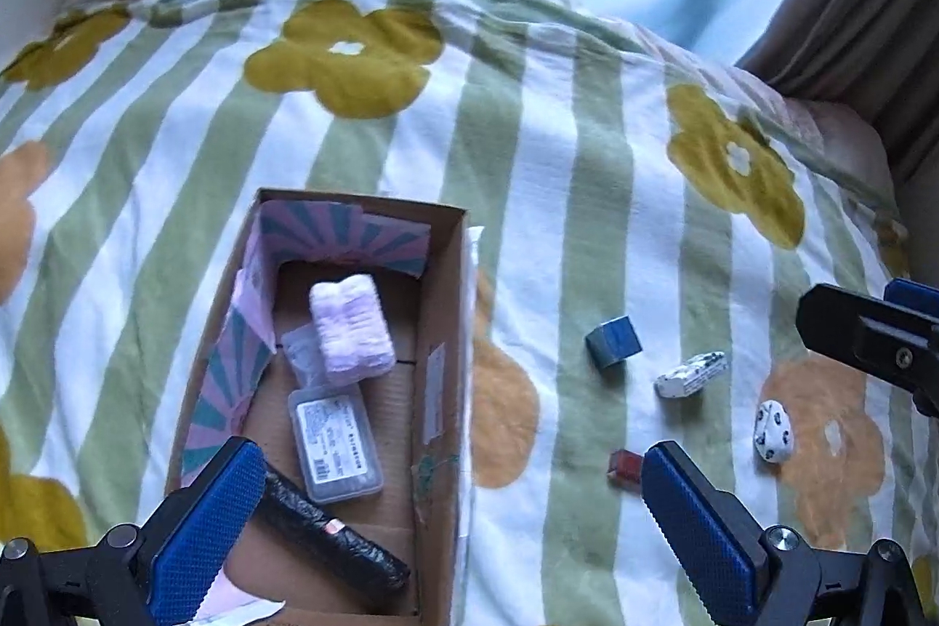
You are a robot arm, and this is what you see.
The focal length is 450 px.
If you swept your gaze across the photo from one side edge to the other, which edge, left or right, should you start from to reach the red lipstick as late as possible?
=> left
If you faced the camera, which of your ears, right or left, would be nearer to the red lipstick?
=> left
To centre the blue cube at (613, 342) in the photo, should the blue cube at (613, 342) be slid right or left, as seen from the camera?
=> left
In a mirrored copy of the camera image, which side of the black roll would the blue cube at (613, 342) appear on: right or left?
=> left
Would a line sliding down from the top of the photo reach the blue cube at (613, 342) before the black roll?
=> yes
